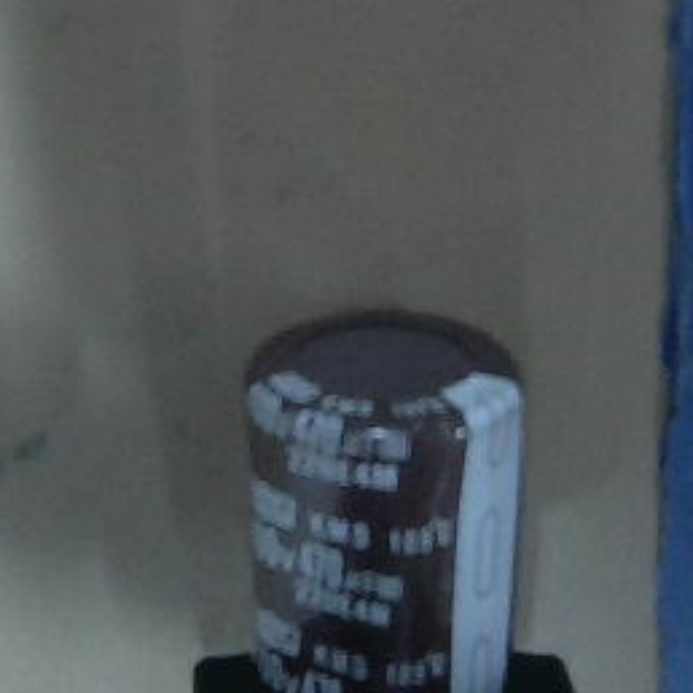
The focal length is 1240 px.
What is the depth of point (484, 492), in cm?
13.4
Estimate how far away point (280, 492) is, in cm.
13.6
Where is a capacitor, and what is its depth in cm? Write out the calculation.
Location: (382, 412)
Opposite edges: (256, 566), (514, 566)
Apparent span = 514 - 256 = 258 px
Actual span ≈ 2.9 cm
Distance = focal length · actual span / apparent span = 1240 · 2.9 / 258 = 13.9 cm
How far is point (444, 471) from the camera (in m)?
0.131
